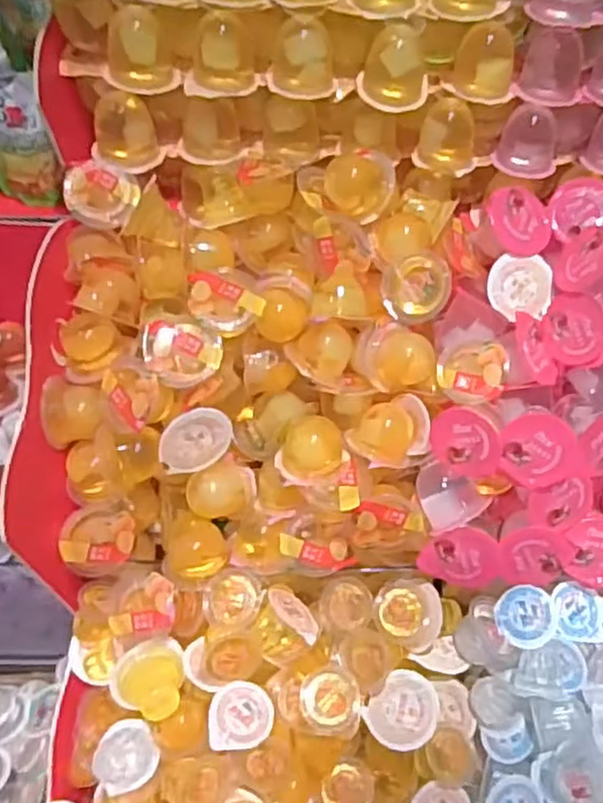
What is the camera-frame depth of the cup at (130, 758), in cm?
52.6
